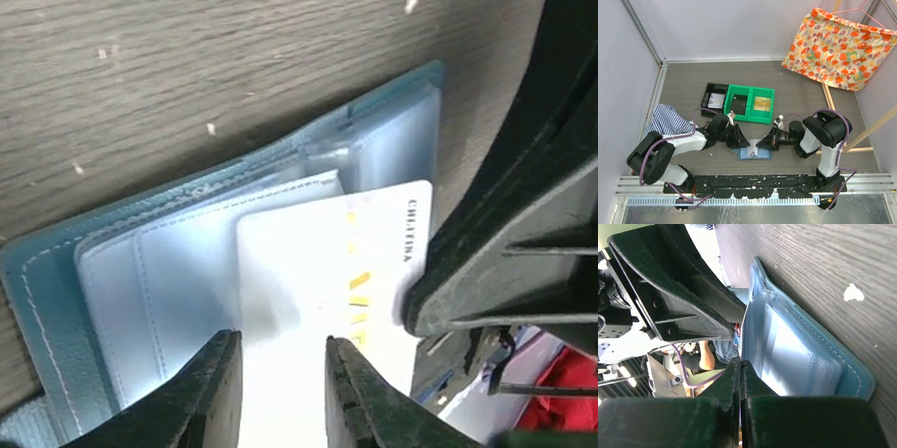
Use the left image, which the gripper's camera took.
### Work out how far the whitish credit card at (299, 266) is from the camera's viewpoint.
The depth is 6.2 inches.

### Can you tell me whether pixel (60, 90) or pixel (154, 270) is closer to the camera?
Pixel (60, 90) is the nearer one.

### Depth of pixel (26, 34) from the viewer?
That's 3.9 inches.

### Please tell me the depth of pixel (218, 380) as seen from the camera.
About 4.2 inches.

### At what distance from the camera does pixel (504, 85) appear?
Estimated at 10.4 inches.

